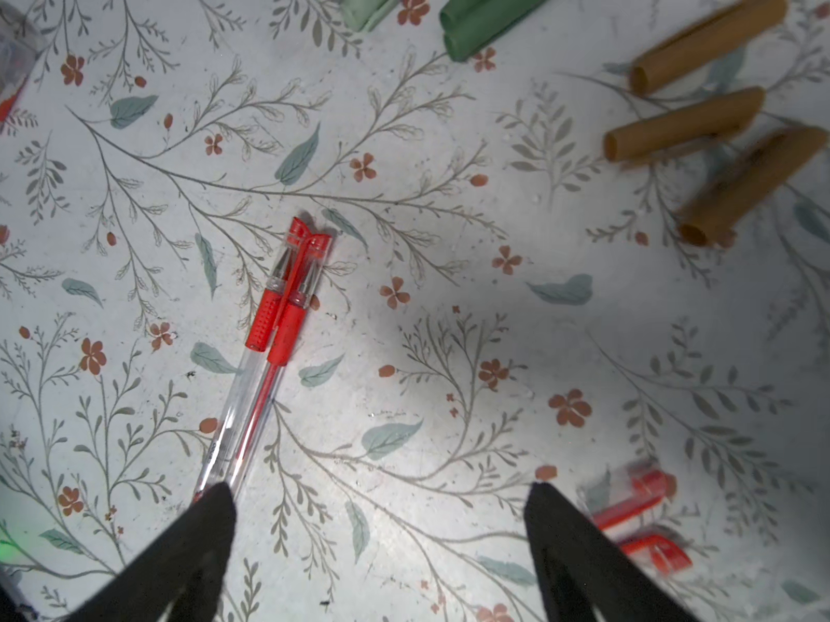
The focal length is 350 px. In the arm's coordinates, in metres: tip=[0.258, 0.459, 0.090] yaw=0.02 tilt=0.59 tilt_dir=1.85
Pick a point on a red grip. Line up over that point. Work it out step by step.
Red grip: at (262, 327)
Going straight down, the gripper lands at: (415, 436)
Offset right in the picture ≈ -0.074 m
Offset up in the picture ≈ 0.048 m
Picture right, in the arm's axes = (cos(yaw), sin(yaw)) = (cos(0.02), sin(0.02)) = (1.000, 0.020)
Picture up, in the arm's axes = (-sin(yaw), cos(yaw)) = (-0.020, 1.000)
Move = offset right × picture right + offset up × picture up = -0.074 × (1.000, 0.020) + 0.048 × (-0.020, 1.000) = (-0.075, 0.047) m
New position = tip + move = (0.258, 0.459) + (-0.075, 0.047) = (0.183, 0.506) m
Distance to move = √((-0.075)² + 0.047²) = 0.089 m
Lined up before moving (within 0.02 m)? 0.089 ≥ 0.02, so no
